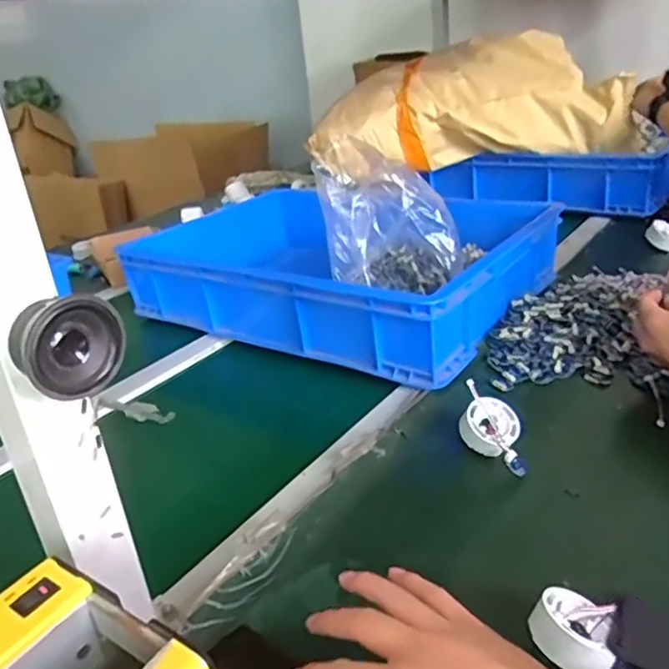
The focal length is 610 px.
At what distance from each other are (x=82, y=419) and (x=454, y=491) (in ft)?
1.13

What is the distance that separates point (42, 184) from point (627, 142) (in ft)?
7.01

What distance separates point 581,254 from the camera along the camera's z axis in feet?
3.45

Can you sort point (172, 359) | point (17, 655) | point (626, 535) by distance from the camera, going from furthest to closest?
point (172, 359), point (626, 535), point (17, 655)

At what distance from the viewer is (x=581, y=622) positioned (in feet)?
1.34

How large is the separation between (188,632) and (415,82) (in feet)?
3.85

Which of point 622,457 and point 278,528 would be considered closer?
point 278,528

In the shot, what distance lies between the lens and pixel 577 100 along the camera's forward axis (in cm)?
122.4

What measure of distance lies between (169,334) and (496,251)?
56.5 cm

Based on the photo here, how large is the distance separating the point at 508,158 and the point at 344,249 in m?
0.60

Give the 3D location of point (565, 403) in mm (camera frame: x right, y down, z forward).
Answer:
(256, 77, 678)

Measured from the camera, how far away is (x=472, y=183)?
1.37 m

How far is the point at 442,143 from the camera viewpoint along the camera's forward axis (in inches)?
51.53

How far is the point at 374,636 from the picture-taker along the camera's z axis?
349mm

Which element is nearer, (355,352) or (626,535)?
(626,535)

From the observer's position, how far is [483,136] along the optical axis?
50.40 inches

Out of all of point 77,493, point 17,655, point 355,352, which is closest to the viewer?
point 17,655

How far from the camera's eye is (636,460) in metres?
0.59

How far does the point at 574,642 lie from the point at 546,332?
1.524ft

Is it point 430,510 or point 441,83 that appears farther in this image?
point 441,83

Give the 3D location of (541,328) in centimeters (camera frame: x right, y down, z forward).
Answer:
(26.9, -0.8, 79.2)

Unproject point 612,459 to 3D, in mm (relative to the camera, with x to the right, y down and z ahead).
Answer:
(269, 121, 590)

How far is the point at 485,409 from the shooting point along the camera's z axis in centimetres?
60.6
